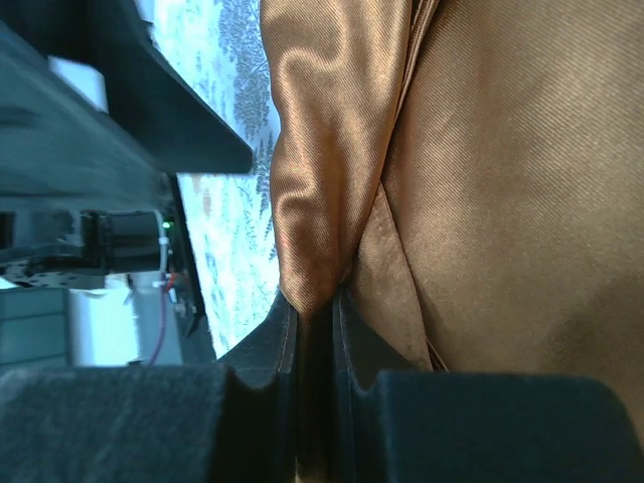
Would you say the cloth @ column 457, row 175 is less than 0.03 meters from the gripper's fingertips? True or false?
false
